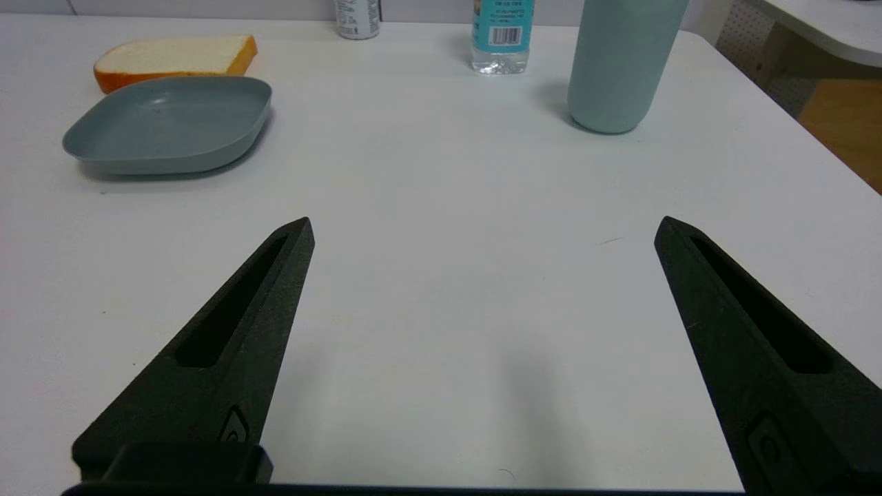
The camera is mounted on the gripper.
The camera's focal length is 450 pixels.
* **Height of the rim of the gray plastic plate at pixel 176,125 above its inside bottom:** 2.0 centimetres
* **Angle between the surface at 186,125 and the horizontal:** 1°
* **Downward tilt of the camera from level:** 43°
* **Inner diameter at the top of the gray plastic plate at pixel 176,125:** 13.2 centimetres
